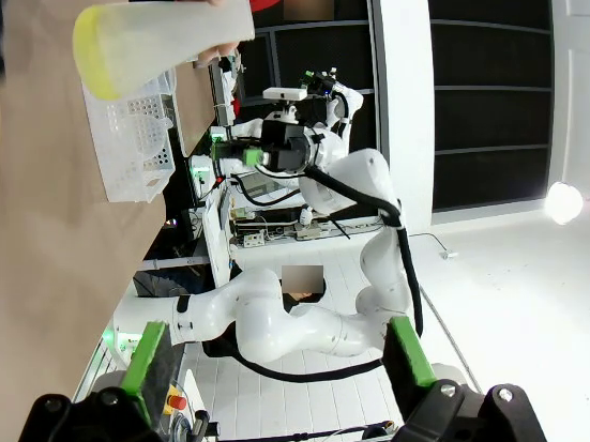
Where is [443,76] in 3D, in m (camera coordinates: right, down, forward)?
(1.888, -1.813, 4.417)

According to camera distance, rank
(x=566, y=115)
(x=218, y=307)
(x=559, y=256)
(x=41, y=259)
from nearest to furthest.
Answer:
(x=41, y=259)
(x=218, y=307)
(x=559, y=256)
(x=566, y=115)

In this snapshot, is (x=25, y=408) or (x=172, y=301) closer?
(x=25, y=408)

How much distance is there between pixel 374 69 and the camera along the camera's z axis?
453.9 cm

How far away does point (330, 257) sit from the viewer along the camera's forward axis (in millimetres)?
4633

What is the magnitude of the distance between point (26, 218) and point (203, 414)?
3.070 feet

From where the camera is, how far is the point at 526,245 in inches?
173.69

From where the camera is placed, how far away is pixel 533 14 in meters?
4.115

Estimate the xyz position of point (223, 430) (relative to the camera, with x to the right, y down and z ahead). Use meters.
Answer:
(-0.521, 1.564, 2.564)

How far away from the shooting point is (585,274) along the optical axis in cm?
365.2

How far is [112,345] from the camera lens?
769 mm

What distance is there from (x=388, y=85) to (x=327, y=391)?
3423 mm

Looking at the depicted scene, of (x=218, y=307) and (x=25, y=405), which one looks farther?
(x=218, y=307)

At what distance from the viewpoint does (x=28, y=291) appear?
0.347 meters

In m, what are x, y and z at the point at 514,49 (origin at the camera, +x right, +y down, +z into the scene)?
(3.000, -2.308, 4.317)

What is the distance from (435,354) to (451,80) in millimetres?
3326

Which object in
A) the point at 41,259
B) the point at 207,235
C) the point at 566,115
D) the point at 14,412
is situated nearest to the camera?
the point at 14,412

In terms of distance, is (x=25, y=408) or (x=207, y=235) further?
(x=207, y=235)

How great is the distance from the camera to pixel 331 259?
4600mm

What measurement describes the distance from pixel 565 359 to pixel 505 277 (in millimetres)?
1342

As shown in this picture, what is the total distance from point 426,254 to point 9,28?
15.355ft

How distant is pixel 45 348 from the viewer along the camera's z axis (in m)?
0.359

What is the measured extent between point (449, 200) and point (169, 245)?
4013 millimetres
